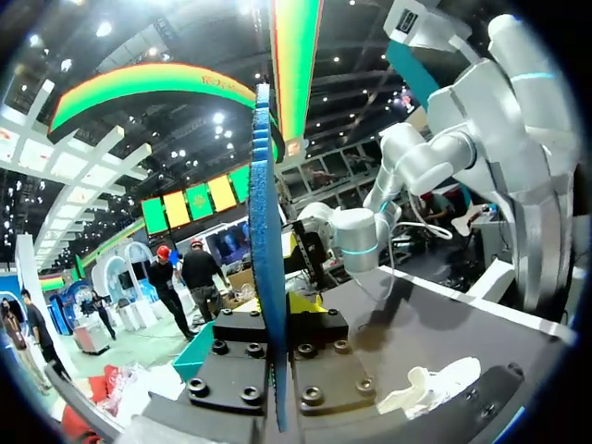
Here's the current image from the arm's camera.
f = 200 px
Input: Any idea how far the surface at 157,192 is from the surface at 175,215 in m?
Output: Roughly 1.13m in a straight line.
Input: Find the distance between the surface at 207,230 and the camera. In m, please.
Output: It's 6.25m away.
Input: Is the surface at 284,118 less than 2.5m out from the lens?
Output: no
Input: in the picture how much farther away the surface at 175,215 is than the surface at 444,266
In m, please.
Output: About 4.55m.
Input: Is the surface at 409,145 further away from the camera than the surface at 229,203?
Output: no
